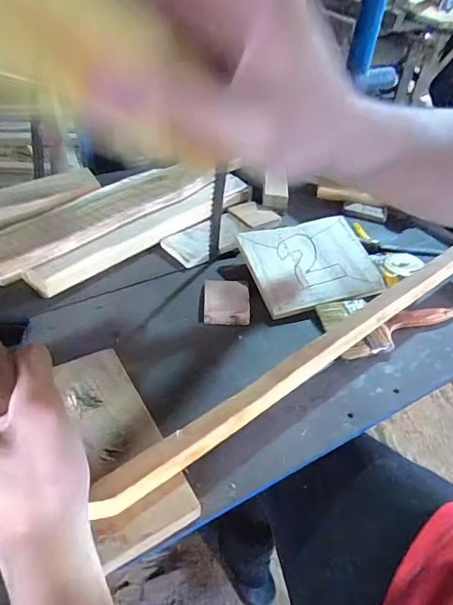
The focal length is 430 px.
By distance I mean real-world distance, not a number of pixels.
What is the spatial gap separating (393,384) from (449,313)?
159mm

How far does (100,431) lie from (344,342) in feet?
0.903

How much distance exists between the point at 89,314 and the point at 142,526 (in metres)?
0.277

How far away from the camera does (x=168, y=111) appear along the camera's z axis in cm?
20.9

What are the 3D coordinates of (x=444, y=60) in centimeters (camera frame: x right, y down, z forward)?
(101.8, -113.0, 201.0)

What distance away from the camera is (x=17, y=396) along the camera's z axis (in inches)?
8.50

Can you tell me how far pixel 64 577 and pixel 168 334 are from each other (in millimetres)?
343

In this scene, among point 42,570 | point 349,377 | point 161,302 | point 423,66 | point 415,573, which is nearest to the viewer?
point 42,570

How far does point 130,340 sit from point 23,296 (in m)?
0.169

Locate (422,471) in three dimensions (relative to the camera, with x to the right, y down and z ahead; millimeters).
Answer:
(218, 187, 479)

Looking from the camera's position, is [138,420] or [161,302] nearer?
[138,420]

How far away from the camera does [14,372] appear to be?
217mm

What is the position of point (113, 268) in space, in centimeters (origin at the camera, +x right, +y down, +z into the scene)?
(-15.9, -4.7, 60.2)

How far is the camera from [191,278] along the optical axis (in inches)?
24.02

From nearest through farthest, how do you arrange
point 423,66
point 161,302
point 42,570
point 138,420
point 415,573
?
1. point 42,570
2. point 415,573
3. point 138,420
4. point 161,302
5. point 423,66

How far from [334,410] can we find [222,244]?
30.4cm

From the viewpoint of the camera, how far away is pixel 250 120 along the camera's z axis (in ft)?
0.514

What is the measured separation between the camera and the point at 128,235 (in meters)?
0.614

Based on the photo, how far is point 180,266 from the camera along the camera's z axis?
2.053 ft

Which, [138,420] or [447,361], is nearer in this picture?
[138,420]

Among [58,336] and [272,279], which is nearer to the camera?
[58,336]

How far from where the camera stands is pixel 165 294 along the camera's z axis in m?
0.582

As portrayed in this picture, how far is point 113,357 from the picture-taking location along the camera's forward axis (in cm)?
47.3
